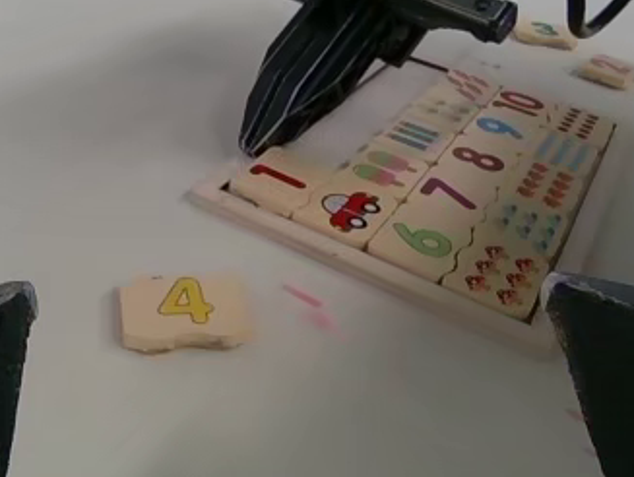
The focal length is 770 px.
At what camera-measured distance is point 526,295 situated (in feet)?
0.836

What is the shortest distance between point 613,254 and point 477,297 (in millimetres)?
72

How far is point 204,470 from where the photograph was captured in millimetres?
176

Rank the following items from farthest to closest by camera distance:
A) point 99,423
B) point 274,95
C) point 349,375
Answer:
point 274,95 > point 349,375 > point 99,423

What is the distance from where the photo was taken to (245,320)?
0.721ft

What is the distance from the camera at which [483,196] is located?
29.8 cm

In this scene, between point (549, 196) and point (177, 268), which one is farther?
point (549, 196)

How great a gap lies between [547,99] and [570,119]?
0.102ft

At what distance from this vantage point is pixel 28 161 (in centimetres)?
26.3

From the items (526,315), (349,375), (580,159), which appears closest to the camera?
(349,375)

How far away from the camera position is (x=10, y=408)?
0.288ft

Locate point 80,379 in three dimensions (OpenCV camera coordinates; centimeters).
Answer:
(-6.0, 3.6, 18.9)

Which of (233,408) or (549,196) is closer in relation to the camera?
(233,408)

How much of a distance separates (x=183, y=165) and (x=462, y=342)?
118 mm

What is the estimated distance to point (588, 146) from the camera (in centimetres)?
35.6

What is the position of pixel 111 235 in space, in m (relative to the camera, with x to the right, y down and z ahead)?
(-0.066, -0.001, 0.239)

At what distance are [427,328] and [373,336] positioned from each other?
18mm

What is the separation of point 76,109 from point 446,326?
0.168m

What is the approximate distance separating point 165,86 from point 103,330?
157 millimetres

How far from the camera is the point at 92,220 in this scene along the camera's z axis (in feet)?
0.798

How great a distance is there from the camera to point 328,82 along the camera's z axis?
0.289 metres

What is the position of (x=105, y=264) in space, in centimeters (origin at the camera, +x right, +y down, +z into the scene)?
(-6.4, 0.8, 22.7)
